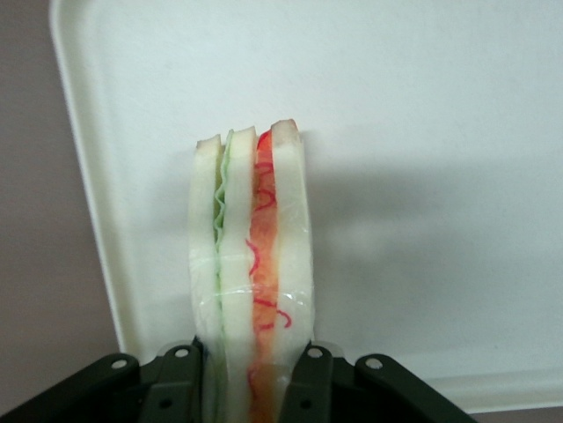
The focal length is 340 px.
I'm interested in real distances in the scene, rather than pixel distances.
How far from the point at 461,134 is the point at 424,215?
4.8 centimetres

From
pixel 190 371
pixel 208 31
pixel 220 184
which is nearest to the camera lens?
pixel 190 371

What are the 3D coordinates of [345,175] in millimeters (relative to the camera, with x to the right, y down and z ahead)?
(33, -22, 185)

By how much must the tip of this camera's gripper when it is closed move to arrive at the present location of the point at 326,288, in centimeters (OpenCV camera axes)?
(3.7, -1.0, 3.6)

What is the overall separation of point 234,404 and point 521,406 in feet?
0.72

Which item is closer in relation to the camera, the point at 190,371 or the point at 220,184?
the point at 190,371

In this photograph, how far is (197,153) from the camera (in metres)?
0.14

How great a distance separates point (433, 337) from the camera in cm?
21.1

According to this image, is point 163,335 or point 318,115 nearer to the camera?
point 318,115

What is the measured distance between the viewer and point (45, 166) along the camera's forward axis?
0.18 metres

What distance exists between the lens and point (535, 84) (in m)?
0.18

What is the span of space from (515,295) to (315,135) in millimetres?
158

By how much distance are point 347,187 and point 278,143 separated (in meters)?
0.07

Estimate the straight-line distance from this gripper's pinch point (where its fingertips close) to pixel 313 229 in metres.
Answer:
0.06

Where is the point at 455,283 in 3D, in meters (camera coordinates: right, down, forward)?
(0.103, 0.040, 0.204)

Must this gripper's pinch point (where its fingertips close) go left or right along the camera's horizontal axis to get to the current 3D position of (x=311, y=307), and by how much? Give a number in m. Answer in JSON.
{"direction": "right", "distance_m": 0.022}

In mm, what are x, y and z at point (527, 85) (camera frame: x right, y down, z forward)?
(129, -69, 179)

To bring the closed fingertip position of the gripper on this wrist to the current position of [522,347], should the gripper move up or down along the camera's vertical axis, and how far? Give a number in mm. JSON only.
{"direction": "down", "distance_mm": 31}

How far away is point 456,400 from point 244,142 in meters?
0.21

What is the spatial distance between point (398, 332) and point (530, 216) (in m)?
0.10

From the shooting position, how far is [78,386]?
0.323 ft

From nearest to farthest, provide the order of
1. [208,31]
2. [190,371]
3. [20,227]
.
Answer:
[190,371], [208,31], [20,227]

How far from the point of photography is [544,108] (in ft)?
0.60

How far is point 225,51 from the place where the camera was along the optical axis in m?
0.17

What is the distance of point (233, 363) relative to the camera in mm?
110

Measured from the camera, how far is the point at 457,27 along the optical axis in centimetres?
17.1
